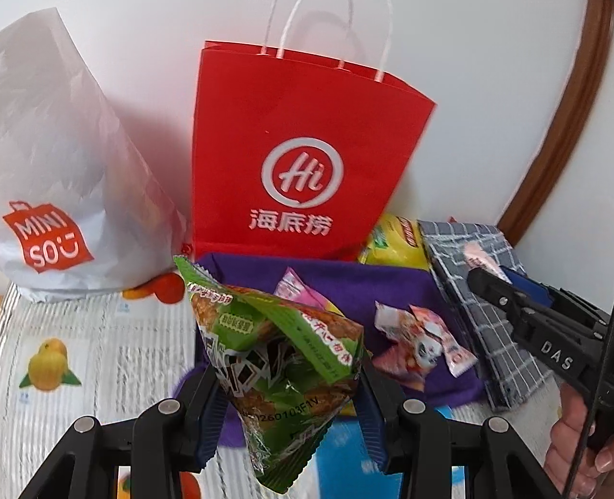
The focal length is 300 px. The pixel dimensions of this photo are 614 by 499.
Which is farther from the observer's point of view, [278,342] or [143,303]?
[143,303]

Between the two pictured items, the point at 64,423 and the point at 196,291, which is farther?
the point at 64,423

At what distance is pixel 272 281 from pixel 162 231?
0.152 m

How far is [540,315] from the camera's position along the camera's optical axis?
0.401 ft

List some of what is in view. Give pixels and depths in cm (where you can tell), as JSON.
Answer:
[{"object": "purple cloth tray", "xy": [397, 288], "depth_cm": 41.8}, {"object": "green snack packet", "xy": [282, 364], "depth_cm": 7.7}, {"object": "fruit-print tablecloth", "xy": [56, 364], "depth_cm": 21.4}, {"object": "white Miniso bag", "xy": [42, 182]}, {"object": "red paper bag", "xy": [306, 153], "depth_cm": 28.6}]

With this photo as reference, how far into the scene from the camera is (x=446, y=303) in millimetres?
392

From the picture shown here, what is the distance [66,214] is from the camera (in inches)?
7.87

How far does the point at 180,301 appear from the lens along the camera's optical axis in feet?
1.075

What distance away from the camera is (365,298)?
0.396m

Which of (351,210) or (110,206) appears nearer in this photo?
(110,206)

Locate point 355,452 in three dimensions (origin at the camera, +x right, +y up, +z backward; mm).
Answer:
(42, -162, -196)

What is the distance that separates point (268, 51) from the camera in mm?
285

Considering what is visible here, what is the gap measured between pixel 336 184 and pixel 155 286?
9.81 inches

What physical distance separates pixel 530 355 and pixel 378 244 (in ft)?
1.132

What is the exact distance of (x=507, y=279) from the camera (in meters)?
0.193

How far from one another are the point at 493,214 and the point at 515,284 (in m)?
0.532

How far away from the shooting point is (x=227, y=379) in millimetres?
75

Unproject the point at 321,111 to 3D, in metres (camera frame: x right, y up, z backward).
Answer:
(0.015, 0.129, -0.254)
